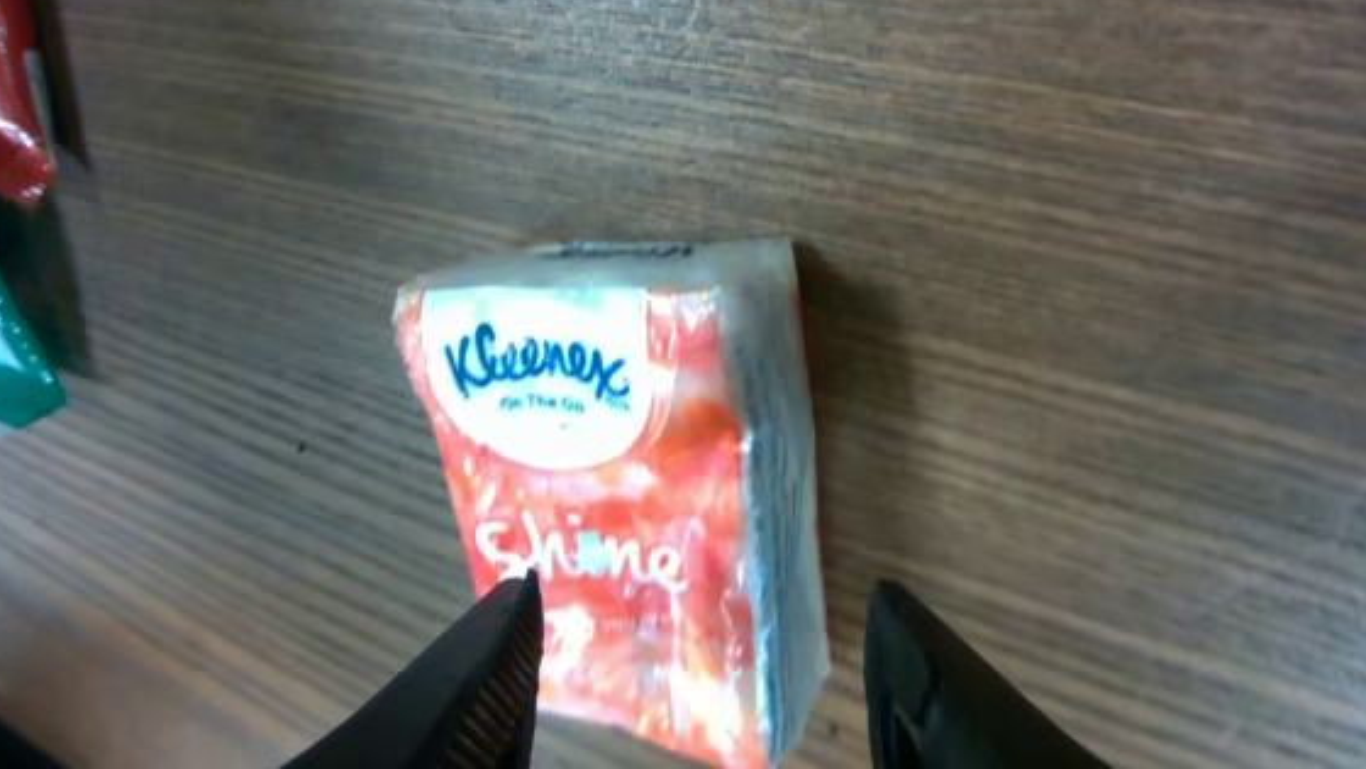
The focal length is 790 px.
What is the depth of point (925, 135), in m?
0.10
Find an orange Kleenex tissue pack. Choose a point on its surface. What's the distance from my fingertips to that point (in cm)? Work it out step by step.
Where the fingertips would meet: pixel (700, 618), depth ≈ 9.5 cm
Orange Kleenex tissue pack: pixel (603, 355), depth ≈ 9.8 cm
Ahead = object depth - fingertip depth = 9.8 - 9.5 = 0.3 cm
Right of the fingertips ≈ -1.2 cm
Down from the fingertips ≈ -3.1 cm
Distance = √(ahead² + right² + down²) = √(0.3² + (-1.2)² + (-3.1)²) = 3.3 cm
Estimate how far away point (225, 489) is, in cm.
19.6
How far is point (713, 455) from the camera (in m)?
0.10
